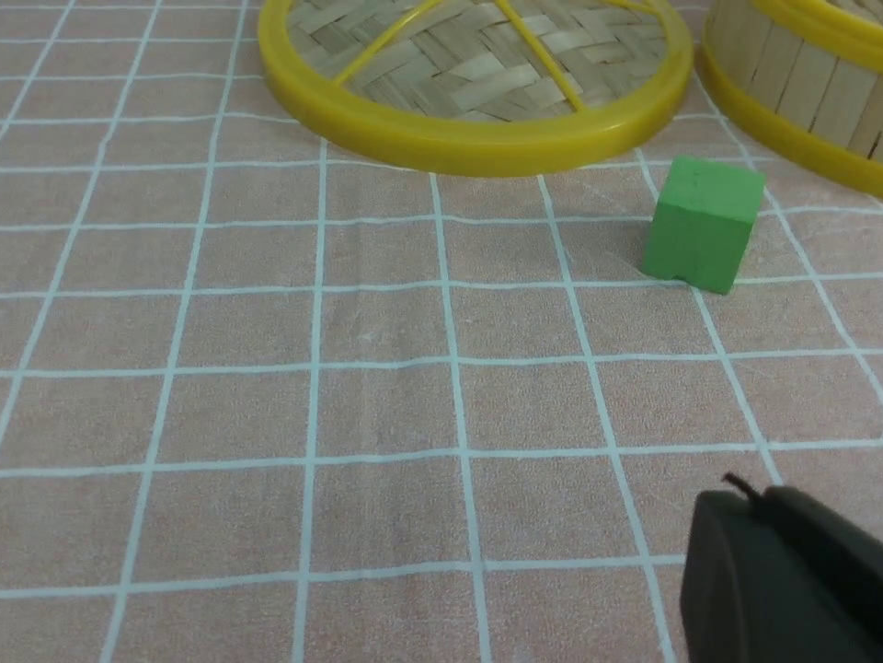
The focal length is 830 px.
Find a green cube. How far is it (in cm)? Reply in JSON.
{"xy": [702, 226], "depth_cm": 29.7}
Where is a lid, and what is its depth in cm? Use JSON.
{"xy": [476, 64], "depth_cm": 37.6}
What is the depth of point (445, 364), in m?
0.280
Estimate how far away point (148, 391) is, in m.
0.266
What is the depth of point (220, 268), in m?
0.309
